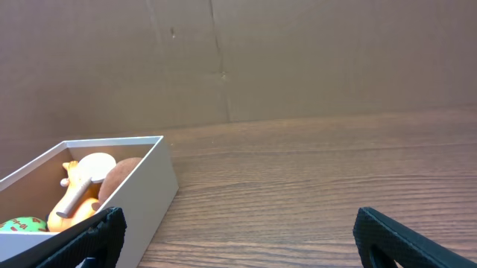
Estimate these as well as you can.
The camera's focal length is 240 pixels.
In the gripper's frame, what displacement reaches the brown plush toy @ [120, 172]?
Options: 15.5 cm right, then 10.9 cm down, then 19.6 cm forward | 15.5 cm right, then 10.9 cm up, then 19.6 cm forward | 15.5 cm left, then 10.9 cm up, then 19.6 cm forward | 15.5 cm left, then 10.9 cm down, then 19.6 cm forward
15.5 cm left, then 10.9 cm down, then 19.6 cm forward
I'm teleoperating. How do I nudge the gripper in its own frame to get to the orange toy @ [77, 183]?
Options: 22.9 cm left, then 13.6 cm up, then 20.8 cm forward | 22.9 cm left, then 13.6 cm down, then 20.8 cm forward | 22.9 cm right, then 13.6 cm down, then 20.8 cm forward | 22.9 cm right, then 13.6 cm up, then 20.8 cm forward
22.9 cm left, then 13.6 cm down, then 20.8 cm forward
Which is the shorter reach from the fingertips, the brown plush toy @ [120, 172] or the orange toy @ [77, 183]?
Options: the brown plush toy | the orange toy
the brown plush toy
